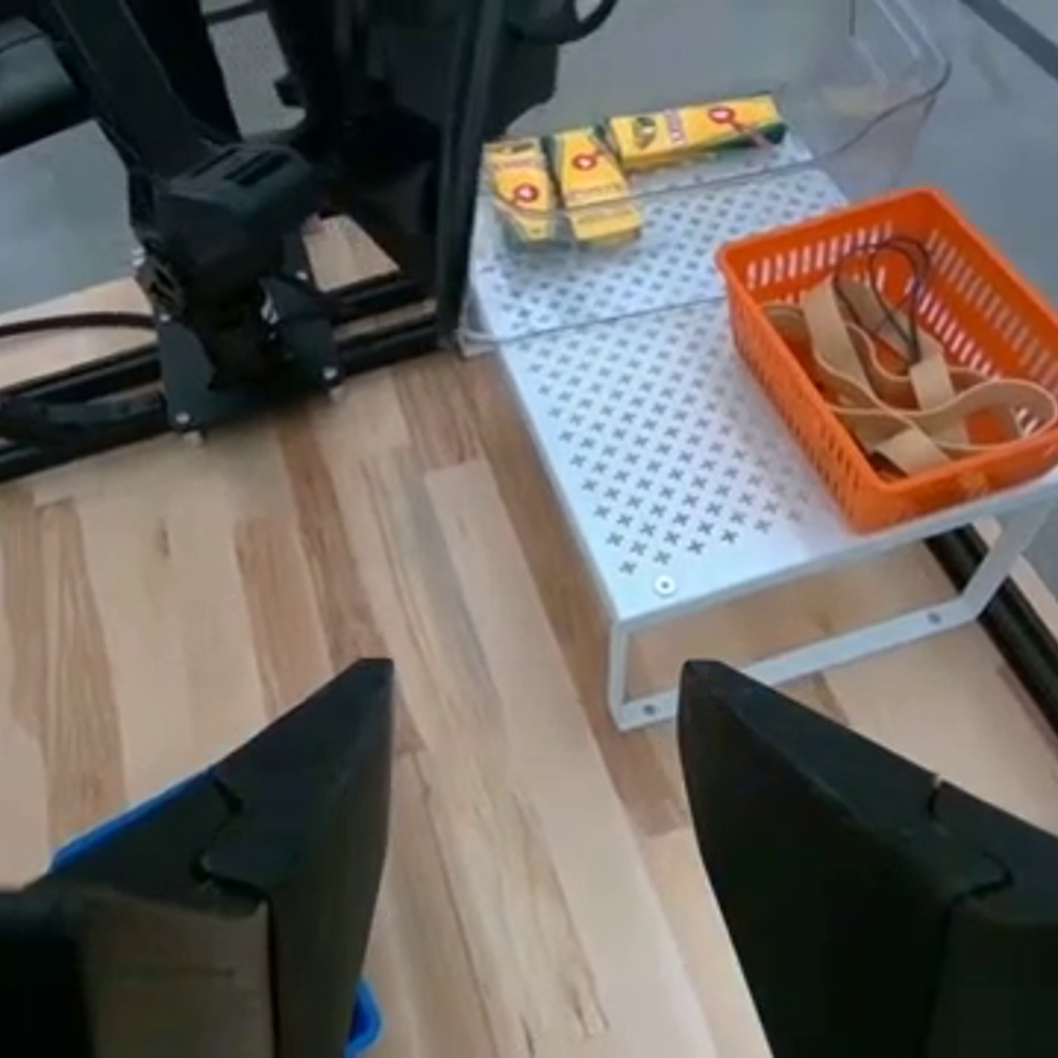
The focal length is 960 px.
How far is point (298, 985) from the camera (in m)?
0.066
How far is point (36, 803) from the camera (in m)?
0.548
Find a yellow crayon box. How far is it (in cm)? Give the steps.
Location: (665, 136)
Endpoints: (614, 146), (776, 114)
Span in the image = √((776 − 614)² + (146 − 114)²) = 165 px
Real span ≈ 10.0 cm
Distance = focal length × real span / span in the image = 960 × 10.0 / 165 = 58.2 cm
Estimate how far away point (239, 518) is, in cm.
64.3
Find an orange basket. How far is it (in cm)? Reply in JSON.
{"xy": [1006, 336], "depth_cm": 42.5}
